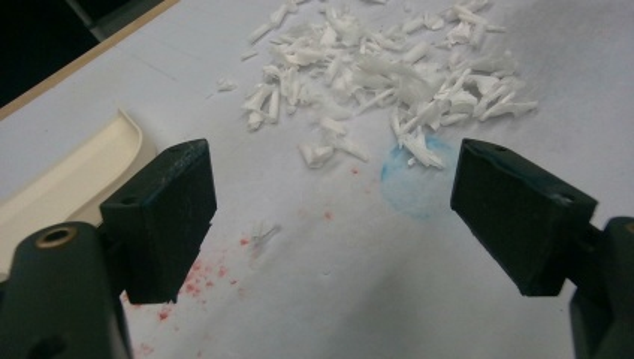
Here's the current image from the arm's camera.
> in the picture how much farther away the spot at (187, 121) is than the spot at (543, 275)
17.1 cm
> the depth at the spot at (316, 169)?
18.4 cm
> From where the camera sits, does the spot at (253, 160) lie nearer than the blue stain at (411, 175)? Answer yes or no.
No
